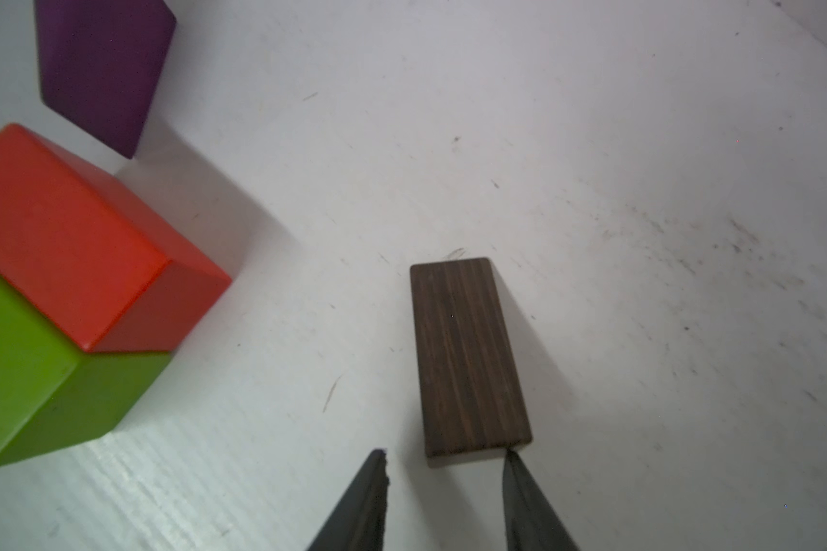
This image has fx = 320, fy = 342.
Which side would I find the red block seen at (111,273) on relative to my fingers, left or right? left
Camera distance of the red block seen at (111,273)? 3.2 inches
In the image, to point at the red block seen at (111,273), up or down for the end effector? up
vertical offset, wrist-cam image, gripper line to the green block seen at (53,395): up by 1.2 inches
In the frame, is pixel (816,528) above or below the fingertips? below
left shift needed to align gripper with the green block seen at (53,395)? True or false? true
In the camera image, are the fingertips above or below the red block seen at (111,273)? below
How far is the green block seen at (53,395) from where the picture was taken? 3.1 inches
